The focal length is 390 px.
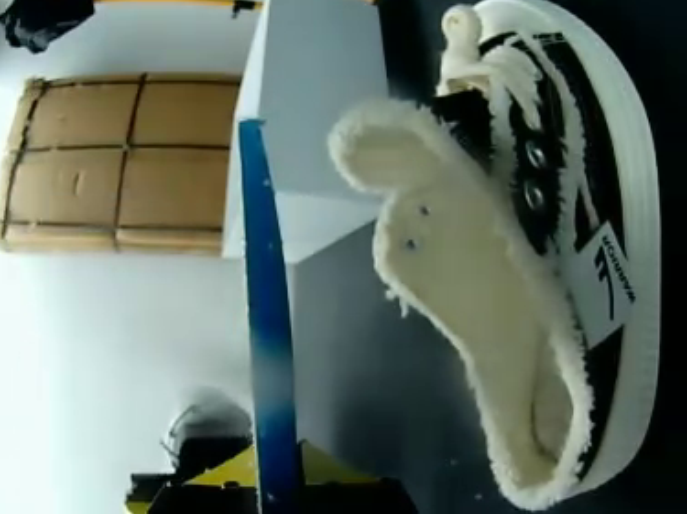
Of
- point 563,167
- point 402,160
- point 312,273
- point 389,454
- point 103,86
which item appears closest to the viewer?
point 563,167

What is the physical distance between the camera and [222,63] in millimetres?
1606

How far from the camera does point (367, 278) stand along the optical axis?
42.9 centimetres

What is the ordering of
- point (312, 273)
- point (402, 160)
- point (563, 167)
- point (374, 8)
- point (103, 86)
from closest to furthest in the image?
point (563, 167) → point (402, 160) → point (374, 8) → point (312, 273) → point (103, 86)

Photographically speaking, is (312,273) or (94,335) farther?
(94,335)

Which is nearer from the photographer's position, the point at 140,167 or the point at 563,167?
the point at 563,167

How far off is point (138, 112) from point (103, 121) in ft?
0.51

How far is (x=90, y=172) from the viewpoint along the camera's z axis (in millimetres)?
1292

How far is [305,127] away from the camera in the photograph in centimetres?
36.6

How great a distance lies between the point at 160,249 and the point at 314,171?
1.22 m

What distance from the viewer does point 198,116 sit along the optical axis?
1472 mm

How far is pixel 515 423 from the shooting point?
15.6cm

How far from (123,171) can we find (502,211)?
1.57 m

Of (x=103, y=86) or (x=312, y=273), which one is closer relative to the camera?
(x=312, y=273)

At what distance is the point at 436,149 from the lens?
0.11 m

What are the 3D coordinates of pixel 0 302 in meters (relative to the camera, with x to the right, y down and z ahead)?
(-1.408, 0.141, 1.144)

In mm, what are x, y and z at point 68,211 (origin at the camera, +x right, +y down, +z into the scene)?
(-1054, -216, 1239)

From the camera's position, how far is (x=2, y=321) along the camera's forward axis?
1.13m

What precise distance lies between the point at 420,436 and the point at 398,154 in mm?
241

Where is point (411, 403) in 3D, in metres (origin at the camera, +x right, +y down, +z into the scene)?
(0.061, 0.124, 0.315)

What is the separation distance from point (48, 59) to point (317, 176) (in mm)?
2039

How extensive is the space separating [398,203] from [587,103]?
0.10 metres

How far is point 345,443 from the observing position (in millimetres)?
434
